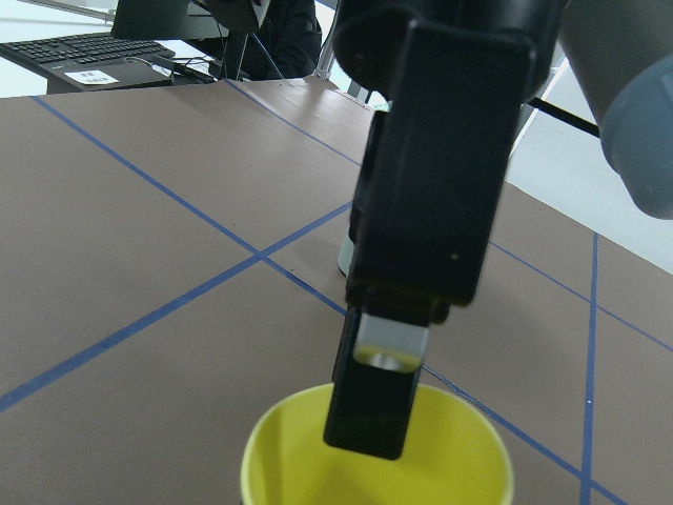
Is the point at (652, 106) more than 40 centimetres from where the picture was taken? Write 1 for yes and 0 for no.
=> 0
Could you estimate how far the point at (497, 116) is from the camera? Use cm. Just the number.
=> 10.4
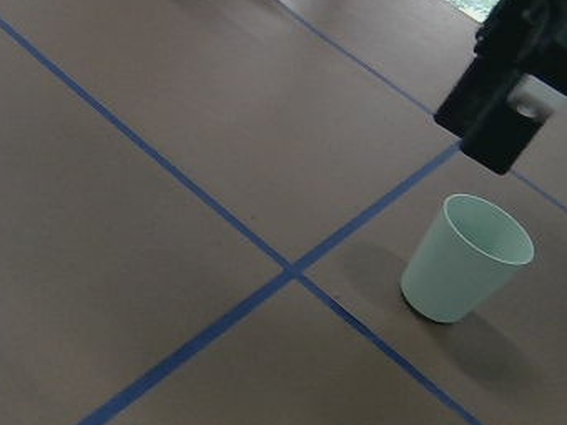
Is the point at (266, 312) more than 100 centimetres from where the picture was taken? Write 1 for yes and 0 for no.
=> 0
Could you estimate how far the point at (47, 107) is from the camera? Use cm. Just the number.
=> 62.5
